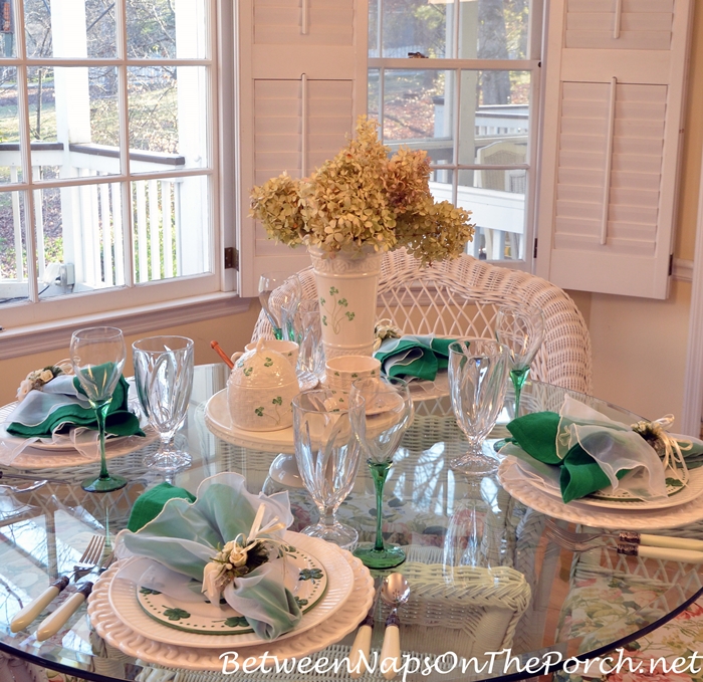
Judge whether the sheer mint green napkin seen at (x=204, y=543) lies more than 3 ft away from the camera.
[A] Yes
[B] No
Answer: A
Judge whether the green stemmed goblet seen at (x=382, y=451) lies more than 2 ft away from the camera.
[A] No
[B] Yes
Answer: B
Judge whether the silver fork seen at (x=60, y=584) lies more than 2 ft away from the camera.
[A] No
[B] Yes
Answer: B
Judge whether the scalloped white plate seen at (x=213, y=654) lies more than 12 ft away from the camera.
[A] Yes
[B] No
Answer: B
